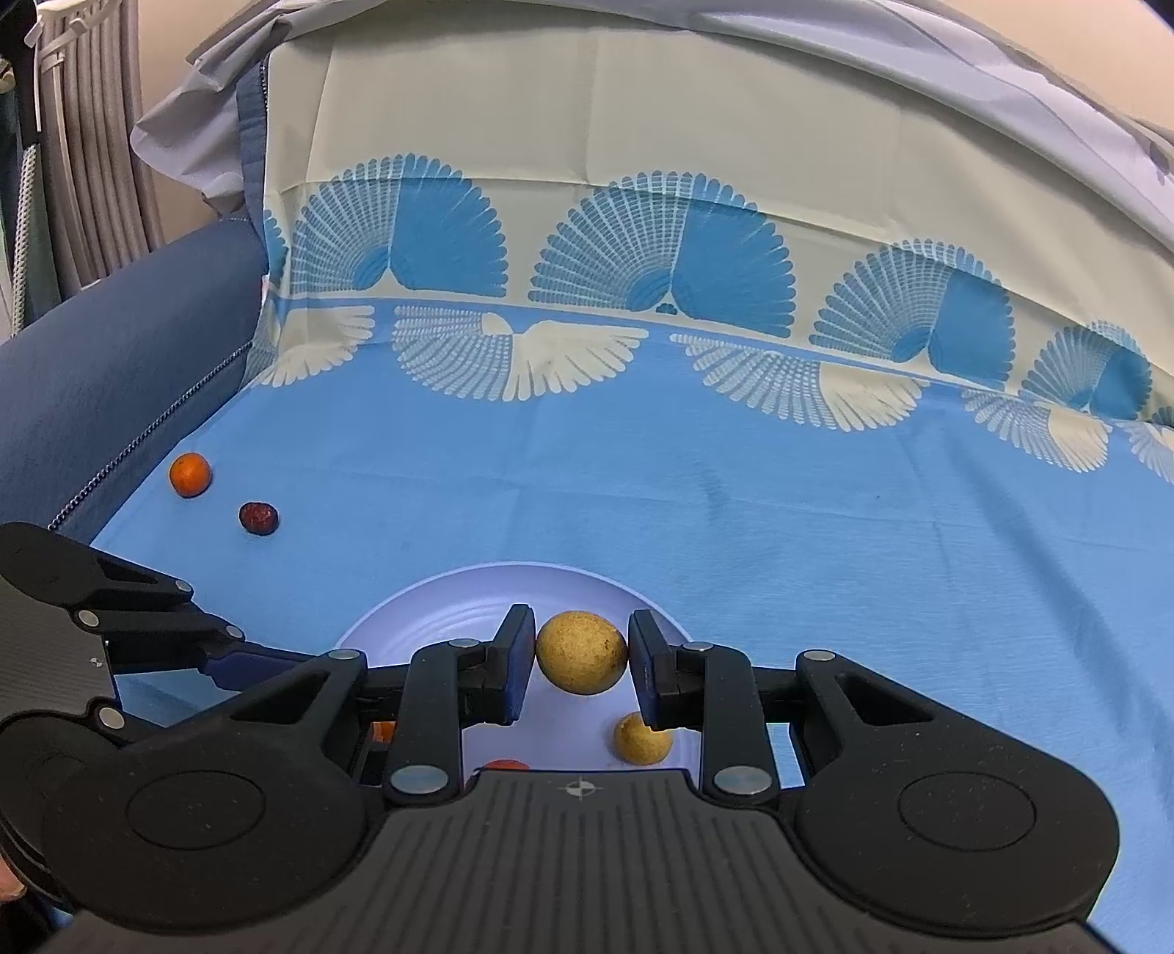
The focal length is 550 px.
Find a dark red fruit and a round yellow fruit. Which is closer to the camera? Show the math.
Dark red fruit: pixel (258, 518), depth: about 34.5 cm
Round yellow fruit: pixel (580, 650), depth: about 12.9 cm
Compare the depths: 12.9 < 34.5
Answer: round yellow fruit
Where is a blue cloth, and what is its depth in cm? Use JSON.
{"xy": [1000, 581], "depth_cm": 30.9}
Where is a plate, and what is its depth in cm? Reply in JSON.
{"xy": [560, 730], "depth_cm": 25.2}
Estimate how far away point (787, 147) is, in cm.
45.0
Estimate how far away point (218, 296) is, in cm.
46.7
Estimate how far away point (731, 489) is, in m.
0.391
